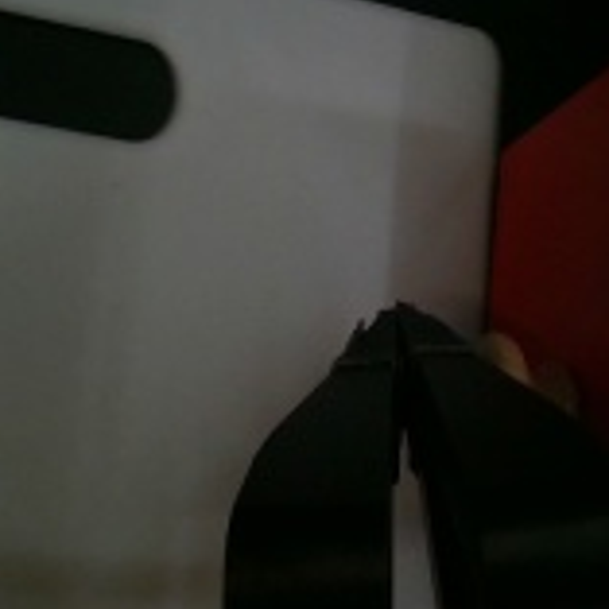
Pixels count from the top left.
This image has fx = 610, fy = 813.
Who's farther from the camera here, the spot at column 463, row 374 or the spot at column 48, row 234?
The spot at column 48, row 234.
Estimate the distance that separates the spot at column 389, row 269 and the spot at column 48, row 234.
9.6 centimeters.
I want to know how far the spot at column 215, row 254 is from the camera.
17.6 centimeters.
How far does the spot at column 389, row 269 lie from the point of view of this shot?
18.3 centimeters.
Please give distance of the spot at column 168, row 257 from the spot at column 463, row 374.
9.8 centimeters.
